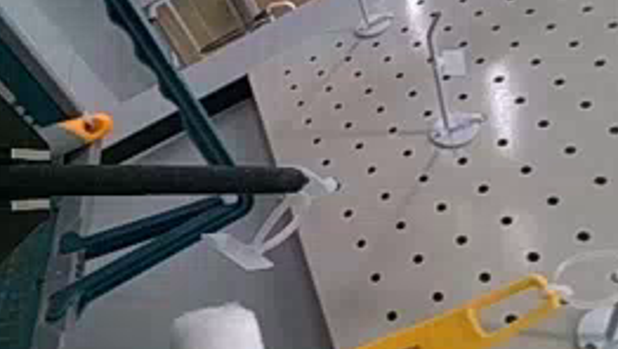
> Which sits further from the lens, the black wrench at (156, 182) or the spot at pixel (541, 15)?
The spot at pixel (541, 15)
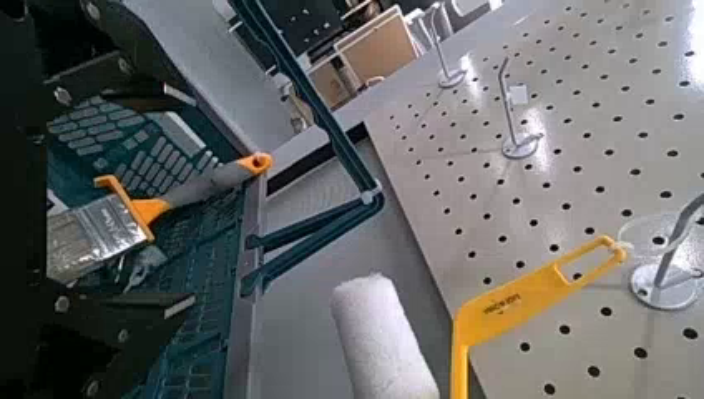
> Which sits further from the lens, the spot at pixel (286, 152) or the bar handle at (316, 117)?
The spot at pixel (286, 152)
